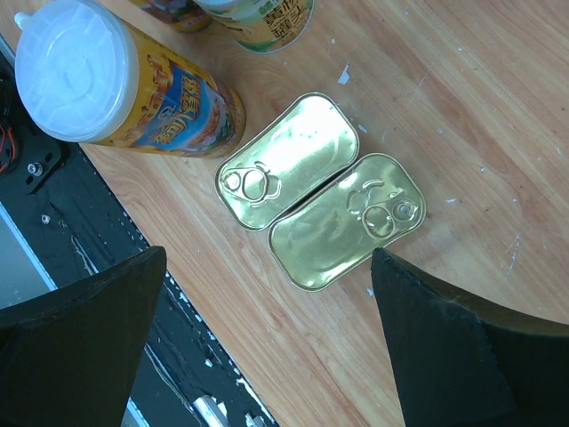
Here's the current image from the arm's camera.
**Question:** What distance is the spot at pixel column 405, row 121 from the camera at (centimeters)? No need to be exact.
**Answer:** about 25 cm

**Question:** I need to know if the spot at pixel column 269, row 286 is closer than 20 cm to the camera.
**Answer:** no

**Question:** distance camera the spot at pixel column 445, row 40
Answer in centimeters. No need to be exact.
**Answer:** about 24 cm

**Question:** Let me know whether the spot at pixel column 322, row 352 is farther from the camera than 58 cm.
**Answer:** no

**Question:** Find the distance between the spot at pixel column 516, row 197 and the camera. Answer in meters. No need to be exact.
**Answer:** about 0.23 m

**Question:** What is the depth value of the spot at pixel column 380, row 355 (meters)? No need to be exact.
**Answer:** about 0.27 m

